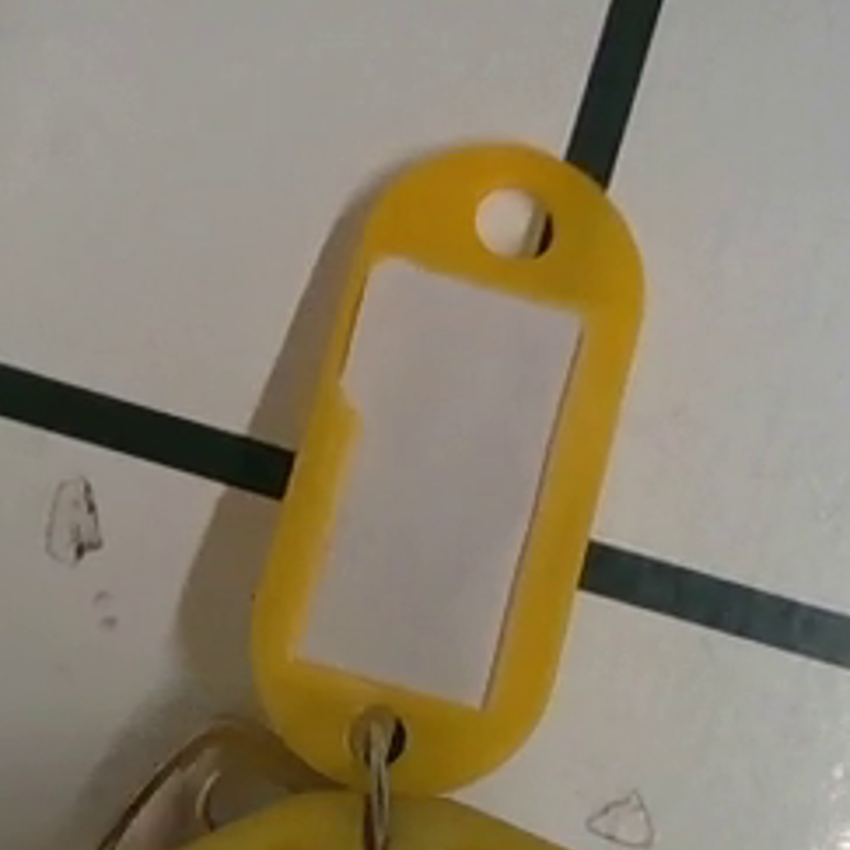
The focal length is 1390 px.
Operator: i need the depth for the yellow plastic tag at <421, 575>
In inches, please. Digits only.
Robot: 4.0
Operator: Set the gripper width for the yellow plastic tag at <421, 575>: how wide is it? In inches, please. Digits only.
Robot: 0.9
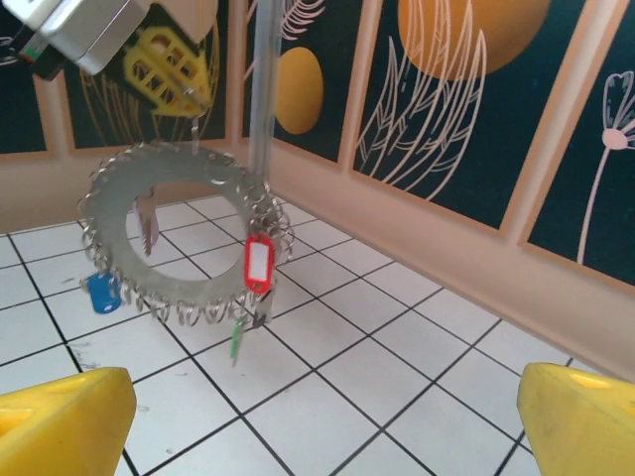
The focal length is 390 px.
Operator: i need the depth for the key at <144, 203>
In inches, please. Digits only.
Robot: 11.3
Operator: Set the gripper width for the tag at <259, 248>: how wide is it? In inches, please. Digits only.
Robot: 0.8
